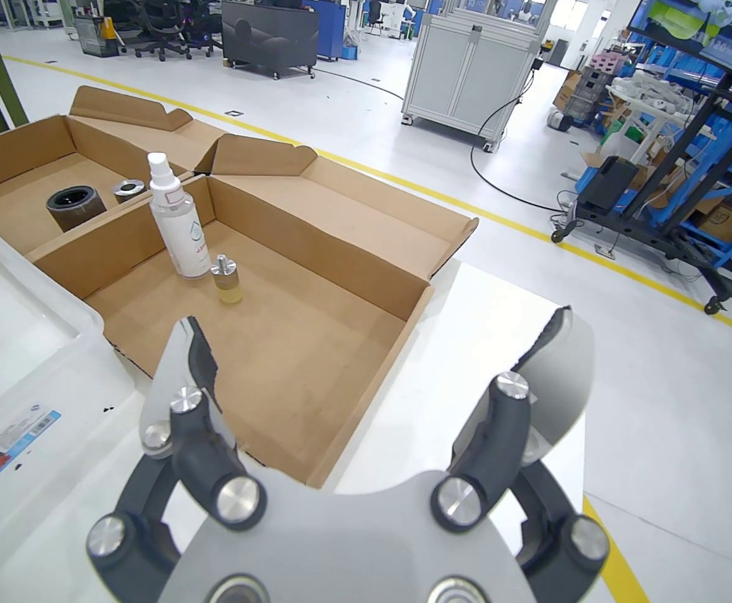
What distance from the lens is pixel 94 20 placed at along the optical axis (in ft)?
9.137

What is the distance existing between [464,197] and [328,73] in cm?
311.6

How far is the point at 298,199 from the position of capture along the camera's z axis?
1.332 ft

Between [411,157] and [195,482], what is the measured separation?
246.4 centimetres

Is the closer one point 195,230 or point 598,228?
point 195,230

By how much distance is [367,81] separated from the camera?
3.696m

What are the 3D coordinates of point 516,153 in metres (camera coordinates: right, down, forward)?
(1.381, -1.361, 2.647)

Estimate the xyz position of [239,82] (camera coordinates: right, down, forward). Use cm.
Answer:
(-129.2, -222.4, 285.3)

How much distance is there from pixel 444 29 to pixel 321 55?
2764mm

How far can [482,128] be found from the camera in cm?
242.5

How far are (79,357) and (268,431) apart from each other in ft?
0.486

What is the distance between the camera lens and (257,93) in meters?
2.695

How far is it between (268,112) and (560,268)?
8.143 ft

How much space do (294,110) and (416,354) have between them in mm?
2849

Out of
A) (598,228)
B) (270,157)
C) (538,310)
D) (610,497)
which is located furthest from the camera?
(598,228)

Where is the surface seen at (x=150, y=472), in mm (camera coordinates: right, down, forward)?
(-56, 45, 74)

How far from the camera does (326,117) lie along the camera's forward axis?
2.511m

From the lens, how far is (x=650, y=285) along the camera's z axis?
161.1 cm

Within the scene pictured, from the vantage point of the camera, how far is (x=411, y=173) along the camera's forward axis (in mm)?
2015

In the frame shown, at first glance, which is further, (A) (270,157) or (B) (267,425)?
(A) (270,157)

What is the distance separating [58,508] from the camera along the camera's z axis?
19.9 cm

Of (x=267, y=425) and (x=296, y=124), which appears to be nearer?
(x=267, y=425)

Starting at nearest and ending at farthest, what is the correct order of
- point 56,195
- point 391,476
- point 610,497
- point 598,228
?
point 391,476
point 56,195
point 610,497
point 598,228
